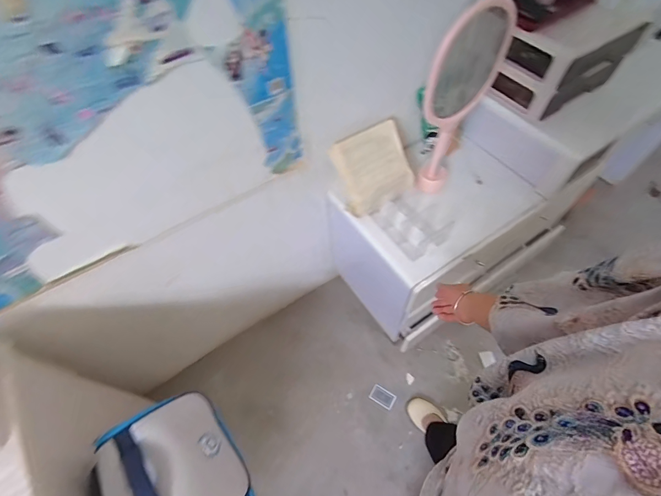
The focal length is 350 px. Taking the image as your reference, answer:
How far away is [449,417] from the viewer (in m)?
1.243

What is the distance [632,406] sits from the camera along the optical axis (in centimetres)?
22.1

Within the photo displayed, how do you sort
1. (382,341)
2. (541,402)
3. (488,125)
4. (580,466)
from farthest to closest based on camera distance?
(382,341) > (488,125) > (541,402) > (580,466)

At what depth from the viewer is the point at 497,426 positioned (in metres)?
0.305

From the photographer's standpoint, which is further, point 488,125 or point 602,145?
point 602,145

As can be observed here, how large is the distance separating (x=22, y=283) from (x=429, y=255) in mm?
897

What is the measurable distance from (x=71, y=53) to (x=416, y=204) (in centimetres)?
81.7

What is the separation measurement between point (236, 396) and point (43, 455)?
0.695m

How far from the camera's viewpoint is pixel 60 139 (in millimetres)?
559

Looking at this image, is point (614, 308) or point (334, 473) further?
point (334, 473)

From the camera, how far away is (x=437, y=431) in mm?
1166

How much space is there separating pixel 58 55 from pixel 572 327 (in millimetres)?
718

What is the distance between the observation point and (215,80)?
2.171ft

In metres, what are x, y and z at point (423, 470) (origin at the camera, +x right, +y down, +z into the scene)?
(0.308, 0.736, 1.161)

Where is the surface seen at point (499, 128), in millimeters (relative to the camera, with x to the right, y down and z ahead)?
(495, -352, 1031)

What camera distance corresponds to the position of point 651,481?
188 millimetres

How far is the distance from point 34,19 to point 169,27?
168mm

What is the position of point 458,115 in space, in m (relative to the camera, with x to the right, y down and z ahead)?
(0.309, -0.319, 0.847)

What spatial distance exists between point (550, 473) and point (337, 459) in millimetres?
1121

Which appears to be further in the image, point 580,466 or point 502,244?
point 502,244

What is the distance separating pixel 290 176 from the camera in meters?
0.948

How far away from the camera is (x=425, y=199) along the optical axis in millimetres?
1025

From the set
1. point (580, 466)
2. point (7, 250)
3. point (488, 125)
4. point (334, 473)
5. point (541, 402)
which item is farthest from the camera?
point (334, 473)
